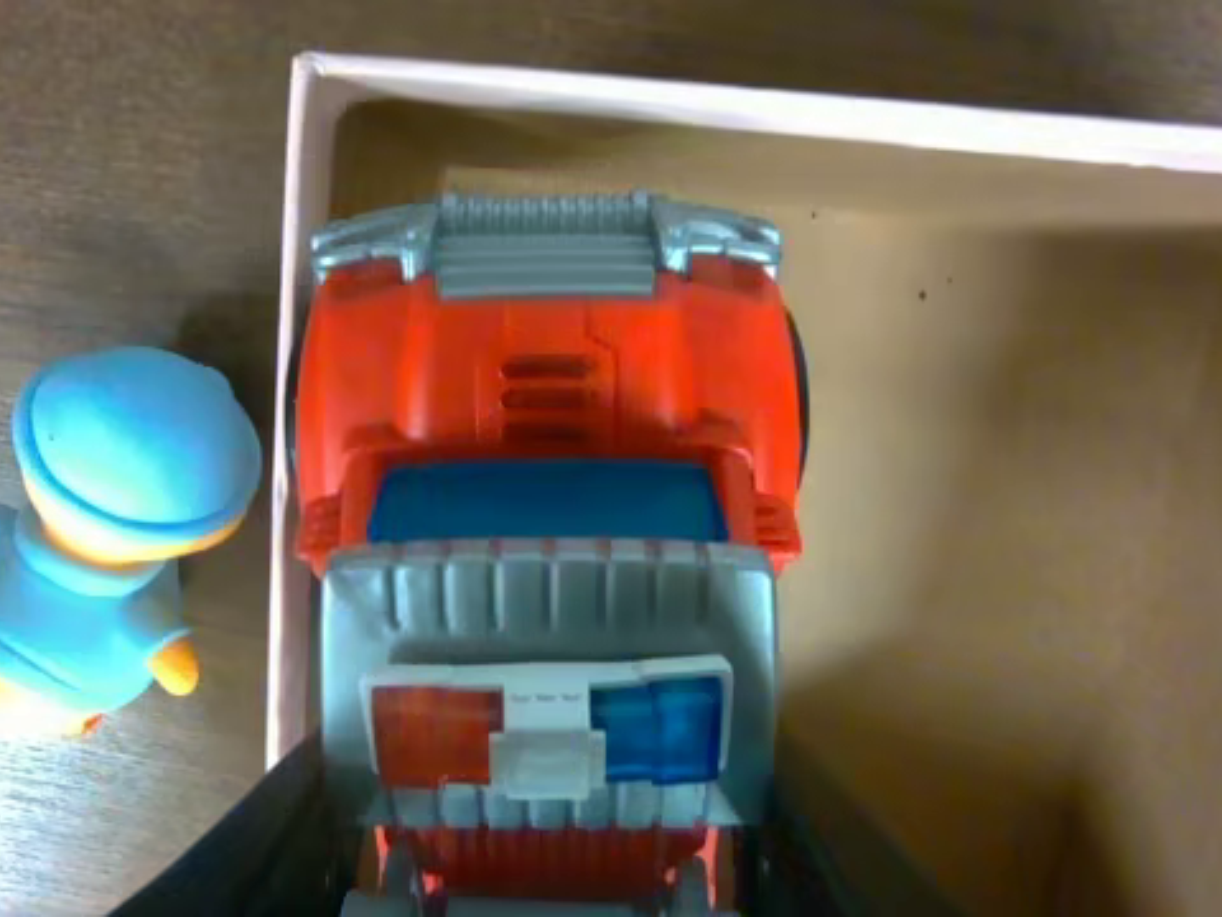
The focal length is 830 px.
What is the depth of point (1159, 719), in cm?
19.7
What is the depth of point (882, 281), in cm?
19.8
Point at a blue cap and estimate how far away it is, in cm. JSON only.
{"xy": [136, 436], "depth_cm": 17.7}
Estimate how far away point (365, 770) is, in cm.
7.7
